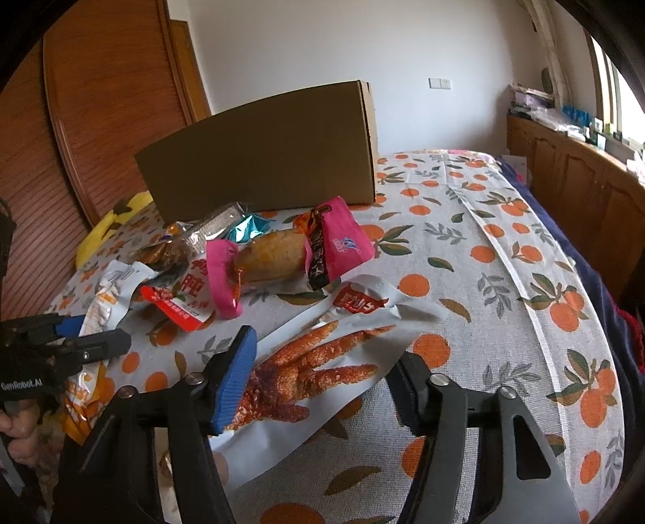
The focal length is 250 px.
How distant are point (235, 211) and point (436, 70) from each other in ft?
6.55

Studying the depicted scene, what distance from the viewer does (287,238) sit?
0.16 metres

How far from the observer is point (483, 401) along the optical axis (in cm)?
6.1

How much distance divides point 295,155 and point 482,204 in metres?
0.20

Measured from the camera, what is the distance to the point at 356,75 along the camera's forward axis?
4.756 feet

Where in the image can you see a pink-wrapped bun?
(274, 254)

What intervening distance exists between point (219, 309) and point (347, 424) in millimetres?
108

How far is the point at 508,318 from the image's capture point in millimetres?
112

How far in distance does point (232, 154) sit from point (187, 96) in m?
1.18

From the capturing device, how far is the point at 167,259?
0.21 metres

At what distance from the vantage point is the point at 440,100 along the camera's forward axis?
4.616 feet

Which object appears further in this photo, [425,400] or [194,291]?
[194,291]

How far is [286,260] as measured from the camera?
0.16m

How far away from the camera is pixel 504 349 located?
0.10 m

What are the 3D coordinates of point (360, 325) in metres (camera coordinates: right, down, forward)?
(0.022, 0.029, 0.121)

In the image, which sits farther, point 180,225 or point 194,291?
point 180,225

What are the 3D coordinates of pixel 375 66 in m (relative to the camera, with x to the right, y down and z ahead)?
(0.445, -1.494, 1.362)

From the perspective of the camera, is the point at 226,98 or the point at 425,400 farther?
the point at 226,98

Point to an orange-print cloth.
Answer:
(504, 258)
